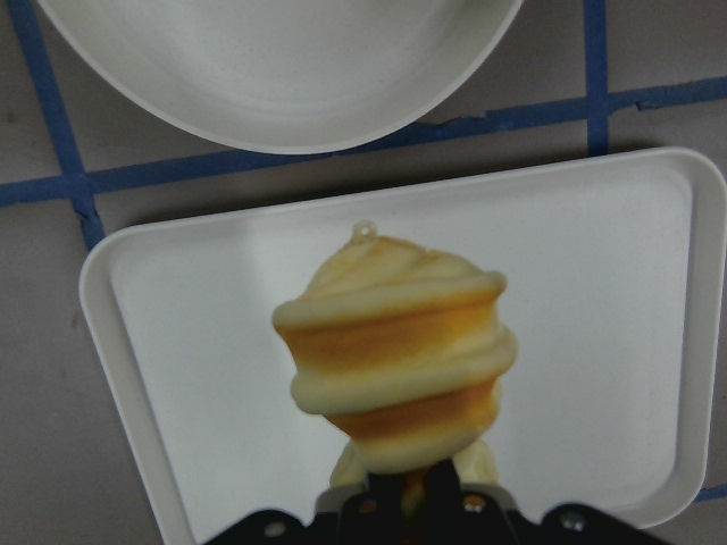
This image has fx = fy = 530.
Prompt: How far off is point (707, 301) from point (595, 187), in m? Just the number.
Response: 0.088

Prompt: i need the depth for point (707, 301)
I need it in m. Just the number.
Response: 0.272

Prompt: Looking at this photo, what's the depth of point (595, 187), in m? Just the number.
Response: 0.252

